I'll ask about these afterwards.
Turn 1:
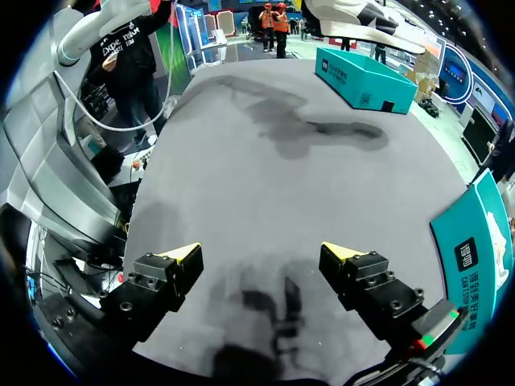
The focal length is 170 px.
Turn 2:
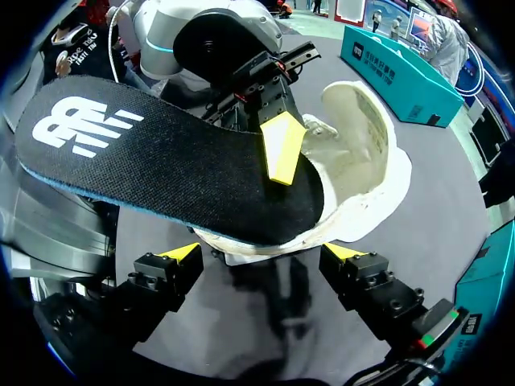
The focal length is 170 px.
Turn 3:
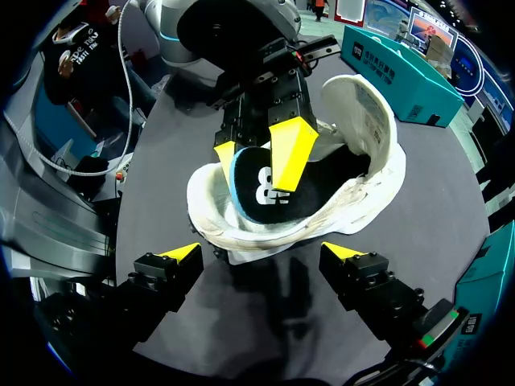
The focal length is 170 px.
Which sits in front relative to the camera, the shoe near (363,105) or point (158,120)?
the shoe near (363,105)
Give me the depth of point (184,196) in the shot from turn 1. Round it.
30 centimeters
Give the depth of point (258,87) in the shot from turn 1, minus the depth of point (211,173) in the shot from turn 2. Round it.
48 centimeters
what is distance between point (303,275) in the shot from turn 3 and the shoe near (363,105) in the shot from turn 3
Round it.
18 centimeters
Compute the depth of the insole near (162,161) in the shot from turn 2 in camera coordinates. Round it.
6 centimeters
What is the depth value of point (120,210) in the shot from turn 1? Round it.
50 centimeters
